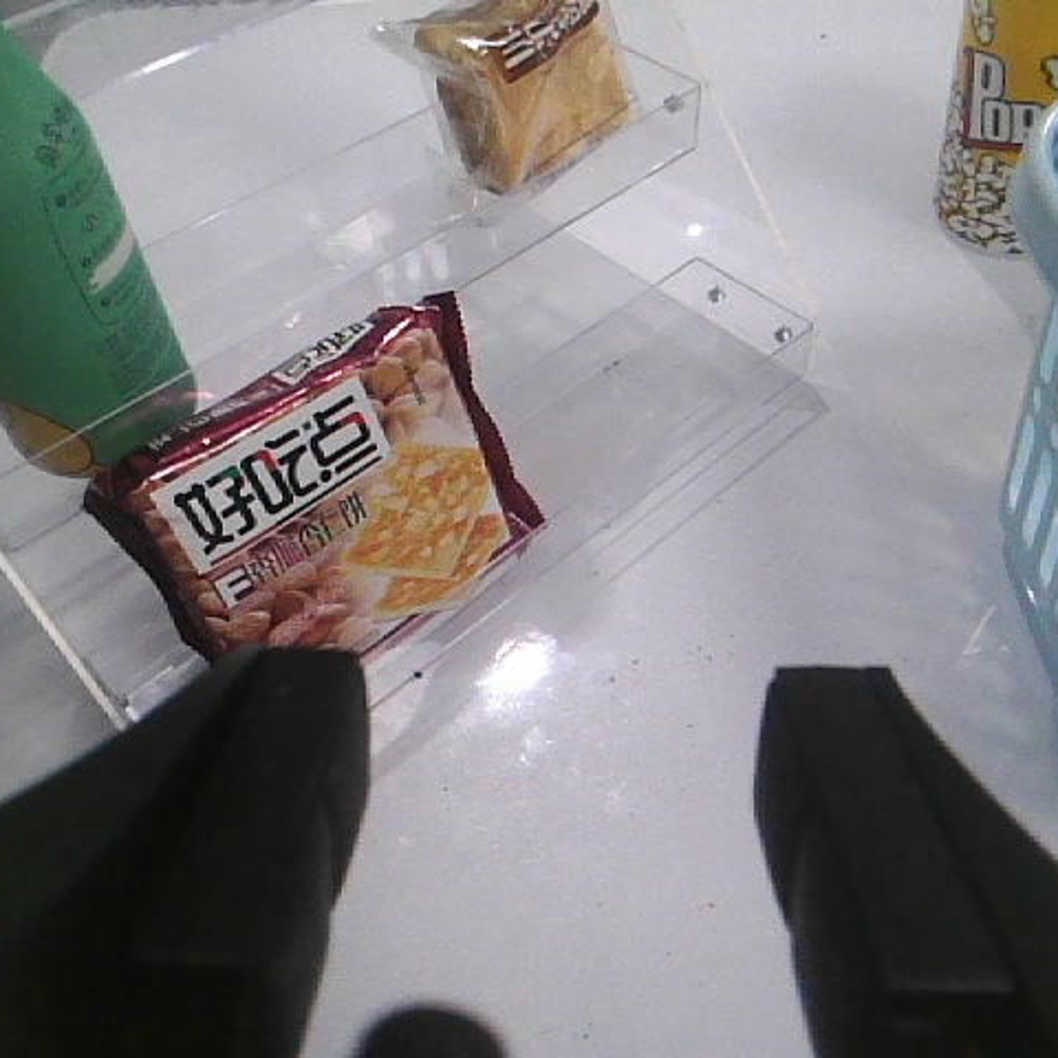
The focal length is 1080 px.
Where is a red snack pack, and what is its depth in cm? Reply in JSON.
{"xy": [338, 505], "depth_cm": 38.7}
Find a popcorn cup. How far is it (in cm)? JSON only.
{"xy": [1028, 49], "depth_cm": 50.6}
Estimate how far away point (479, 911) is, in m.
0.378
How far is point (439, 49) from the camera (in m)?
0.427
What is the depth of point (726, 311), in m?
0.577
